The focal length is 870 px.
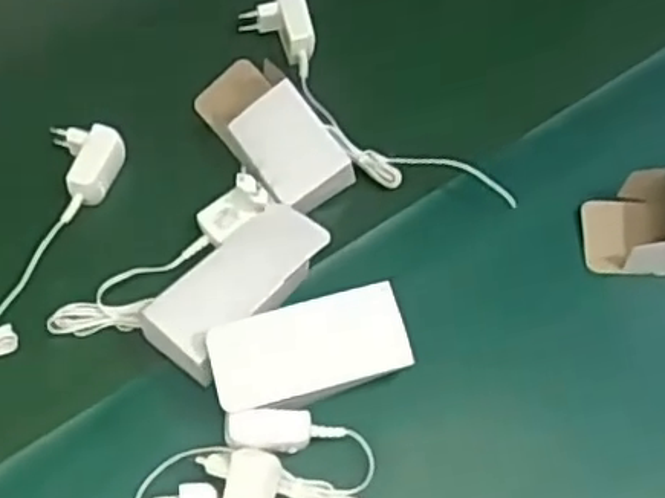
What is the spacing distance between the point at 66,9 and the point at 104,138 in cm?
20.9

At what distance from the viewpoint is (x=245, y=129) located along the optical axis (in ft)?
2.325

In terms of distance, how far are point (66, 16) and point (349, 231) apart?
356mm

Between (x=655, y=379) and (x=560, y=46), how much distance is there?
41.4cm

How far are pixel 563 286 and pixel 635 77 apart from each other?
215mm

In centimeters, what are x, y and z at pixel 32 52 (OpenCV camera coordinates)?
(-29.1, -19.1, 82.3)

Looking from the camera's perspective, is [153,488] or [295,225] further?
[295,225]

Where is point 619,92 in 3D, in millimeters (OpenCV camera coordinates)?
(261, -144, 830)

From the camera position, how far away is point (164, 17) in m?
0.846

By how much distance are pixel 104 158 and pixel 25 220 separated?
0.166 meters

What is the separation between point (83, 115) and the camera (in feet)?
2.708

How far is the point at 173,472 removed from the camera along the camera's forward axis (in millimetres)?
598

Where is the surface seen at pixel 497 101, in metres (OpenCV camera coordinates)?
(0.193, -0.175, 1.057)

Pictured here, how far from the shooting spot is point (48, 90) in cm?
82.8

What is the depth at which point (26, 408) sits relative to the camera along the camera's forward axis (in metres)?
0.647

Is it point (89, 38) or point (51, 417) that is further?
point (89, 38)

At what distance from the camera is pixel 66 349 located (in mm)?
658

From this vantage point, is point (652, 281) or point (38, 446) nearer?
point (38, 446)

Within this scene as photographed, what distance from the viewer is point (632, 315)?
742mm

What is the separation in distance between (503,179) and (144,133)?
0.336 meters

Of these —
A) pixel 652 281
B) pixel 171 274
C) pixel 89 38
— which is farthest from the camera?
pixel 89 38

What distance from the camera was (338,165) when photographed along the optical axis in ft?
2.261

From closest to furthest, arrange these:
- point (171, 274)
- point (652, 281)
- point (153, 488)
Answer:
1. point (153, 488)
2. point (171, 274)
3. point (652, 281)
